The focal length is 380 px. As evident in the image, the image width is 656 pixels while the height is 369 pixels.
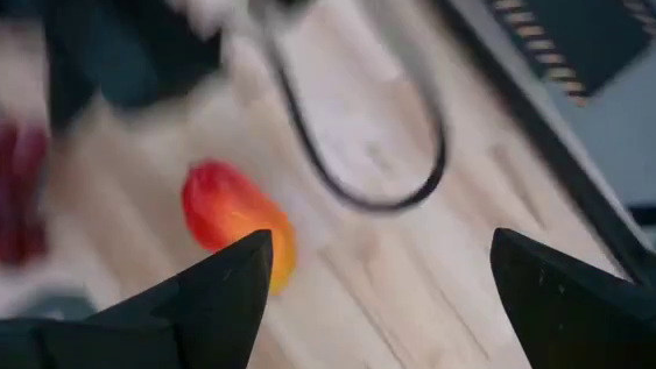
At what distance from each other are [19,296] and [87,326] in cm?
37.2

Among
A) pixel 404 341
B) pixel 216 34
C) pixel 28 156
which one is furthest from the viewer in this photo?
pixel 404 341

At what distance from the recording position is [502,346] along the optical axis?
1.184ft

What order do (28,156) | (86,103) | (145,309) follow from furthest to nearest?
(28,156) → (86,103) → (145,309)

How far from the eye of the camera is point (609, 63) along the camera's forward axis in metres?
1.444

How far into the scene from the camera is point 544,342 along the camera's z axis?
80 mm

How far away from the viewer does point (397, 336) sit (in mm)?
352

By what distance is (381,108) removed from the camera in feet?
1.245

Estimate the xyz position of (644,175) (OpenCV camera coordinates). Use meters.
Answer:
(1.241, -0.037, 1.400)

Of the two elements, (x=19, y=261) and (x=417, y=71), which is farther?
(x=417, y=71)

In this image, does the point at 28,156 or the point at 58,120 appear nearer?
the point at 58,120

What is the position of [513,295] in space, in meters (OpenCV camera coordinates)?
(0.046, 0.028, 0.091)

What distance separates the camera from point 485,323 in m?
0.362

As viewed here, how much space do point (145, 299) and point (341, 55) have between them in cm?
35.3

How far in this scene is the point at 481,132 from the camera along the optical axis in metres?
0.388

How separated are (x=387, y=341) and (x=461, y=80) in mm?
275

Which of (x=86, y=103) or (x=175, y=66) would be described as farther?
(x=86, y=103)

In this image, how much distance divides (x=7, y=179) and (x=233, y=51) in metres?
0.210

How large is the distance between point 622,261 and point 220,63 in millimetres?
439

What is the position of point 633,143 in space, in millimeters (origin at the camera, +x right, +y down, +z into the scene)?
(1203, -161, 1411)

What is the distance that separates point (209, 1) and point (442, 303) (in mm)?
373

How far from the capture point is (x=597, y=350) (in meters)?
0.065

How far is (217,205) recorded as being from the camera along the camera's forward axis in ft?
0.986
